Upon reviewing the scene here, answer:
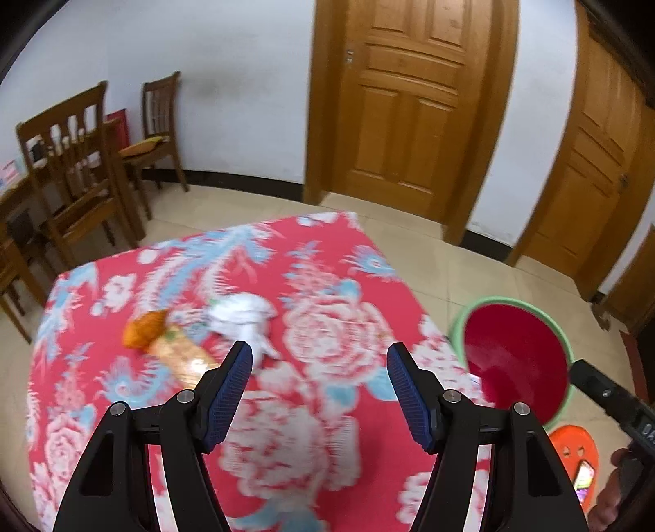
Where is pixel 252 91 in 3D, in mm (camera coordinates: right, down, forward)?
(-400, -1087, 1116)

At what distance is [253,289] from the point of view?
301 millimetres

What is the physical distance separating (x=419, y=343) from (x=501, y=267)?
1.415 m

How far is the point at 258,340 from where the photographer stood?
21.6 centimetres

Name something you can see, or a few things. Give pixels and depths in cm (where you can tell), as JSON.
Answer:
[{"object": "clear snack wrapper", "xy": [186, 356]}, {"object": "orange peel", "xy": [145, 330], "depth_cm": 19.8}, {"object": "crumpled white tissue", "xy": [244, 317], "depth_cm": 21.6}, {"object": "red flowered tablecloth", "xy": [319, 430], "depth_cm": 19.3}, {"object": "basin", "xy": [516, 360], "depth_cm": 37.4}]

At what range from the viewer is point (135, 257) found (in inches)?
12.77

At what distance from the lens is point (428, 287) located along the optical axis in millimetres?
1107

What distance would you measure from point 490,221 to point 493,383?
1089 millimetres

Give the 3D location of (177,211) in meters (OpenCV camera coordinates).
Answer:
(-0.958, -0.456, 1.444)

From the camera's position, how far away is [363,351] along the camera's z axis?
0.832 feet

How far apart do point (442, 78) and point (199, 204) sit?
5.521ft

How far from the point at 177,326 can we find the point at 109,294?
0.482ft

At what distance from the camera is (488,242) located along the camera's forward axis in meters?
1.255

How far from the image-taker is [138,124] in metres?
1.321

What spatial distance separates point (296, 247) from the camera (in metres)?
0.365

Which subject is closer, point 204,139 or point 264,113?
point 264,113

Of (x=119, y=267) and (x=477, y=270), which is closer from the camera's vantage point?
(x=119, y=267)

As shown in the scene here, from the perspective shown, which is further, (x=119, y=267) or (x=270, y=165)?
(x=270, y=165)
